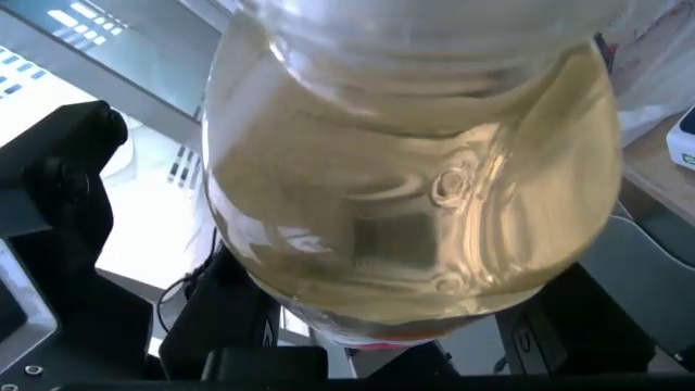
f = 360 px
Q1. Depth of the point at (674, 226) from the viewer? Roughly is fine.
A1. I'd estimate 101 centimeters.

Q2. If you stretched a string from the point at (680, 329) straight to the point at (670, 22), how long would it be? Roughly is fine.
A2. roughly 80 centimeters

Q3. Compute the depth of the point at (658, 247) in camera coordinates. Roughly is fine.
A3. 102 centimeters, roughly.

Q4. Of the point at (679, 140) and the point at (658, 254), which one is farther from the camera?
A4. The point at (658, 254) is further.

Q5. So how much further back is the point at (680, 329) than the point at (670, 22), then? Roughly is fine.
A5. 36 centimeters farther.

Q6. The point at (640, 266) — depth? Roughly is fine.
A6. Maybe 102 centimeters.

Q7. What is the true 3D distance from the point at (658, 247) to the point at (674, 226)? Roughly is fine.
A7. My estimate is 7 centimeters.

